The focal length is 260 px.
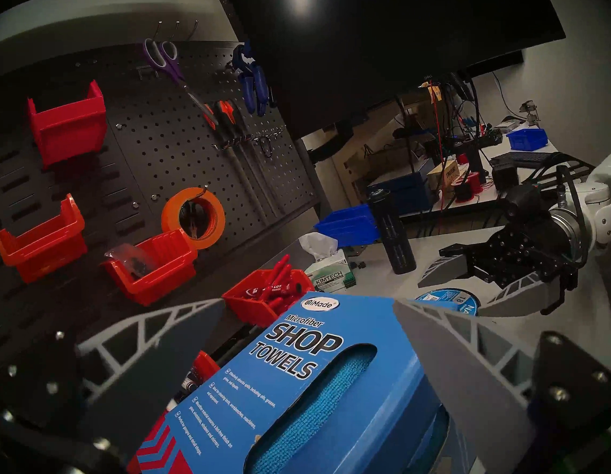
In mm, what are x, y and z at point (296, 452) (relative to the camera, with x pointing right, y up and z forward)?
(-5, -119, 131)

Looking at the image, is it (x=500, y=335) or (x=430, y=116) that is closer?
(x=500, y=335)

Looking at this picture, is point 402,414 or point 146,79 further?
point 146,79

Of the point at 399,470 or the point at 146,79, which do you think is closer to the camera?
the point at 399,470

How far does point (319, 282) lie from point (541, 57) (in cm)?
211.5

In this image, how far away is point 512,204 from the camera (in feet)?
0.817

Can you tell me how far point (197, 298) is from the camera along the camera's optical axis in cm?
51.3

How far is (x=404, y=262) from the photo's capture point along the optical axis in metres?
0.604

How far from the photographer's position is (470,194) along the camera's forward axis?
820 millimetres

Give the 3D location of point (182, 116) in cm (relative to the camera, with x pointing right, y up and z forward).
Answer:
(-26.9, 26.3, 53.7)

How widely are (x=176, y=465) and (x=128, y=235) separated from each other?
15.80 inches

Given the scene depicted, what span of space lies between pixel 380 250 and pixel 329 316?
58.6 centimetres

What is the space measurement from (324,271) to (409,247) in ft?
0.709

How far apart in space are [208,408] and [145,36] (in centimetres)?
85.5

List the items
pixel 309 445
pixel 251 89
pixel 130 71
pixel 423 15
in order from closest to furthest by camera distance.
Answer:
pixel 309 445, pixel 423 15, pixel 130 71, pixel 251 89

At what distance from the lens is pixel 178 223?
0.446 metres

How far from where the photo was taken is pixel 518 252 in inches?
9.92

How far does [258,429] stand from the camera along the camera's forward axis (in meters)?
0.156

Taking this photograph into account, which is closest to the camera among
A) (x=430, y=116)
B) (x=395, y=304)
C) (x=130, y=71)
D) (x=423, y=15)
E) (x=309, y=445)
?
(x=395, y=304)

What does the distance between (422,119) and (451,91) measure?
0.359 m

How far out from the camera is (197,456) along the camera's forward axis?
14.9 centimetres

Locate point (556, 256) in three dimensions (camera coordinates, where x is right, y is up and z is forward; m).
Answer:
(0.235, -0.019, 0.206)

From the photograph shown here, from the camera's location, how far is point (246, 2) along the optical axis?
1.583 ft
